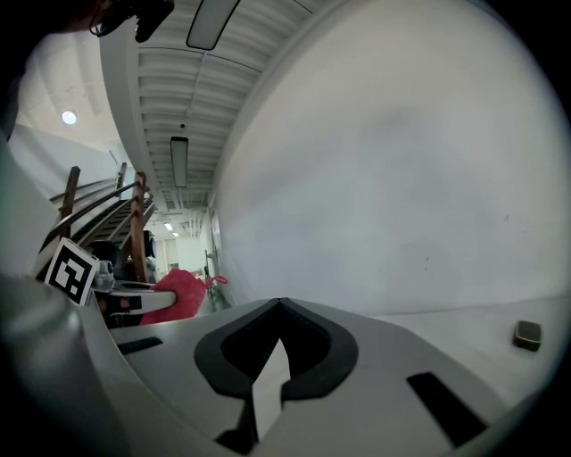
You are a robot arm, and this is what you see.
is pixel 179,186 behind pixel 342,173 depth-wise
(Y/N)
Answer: Y
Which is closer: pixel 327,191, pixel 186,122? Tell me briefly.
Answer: Closer: pixel 327,191
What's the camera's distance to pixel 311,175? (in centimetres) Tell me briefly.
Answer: Looks like 52.0 centimetres.
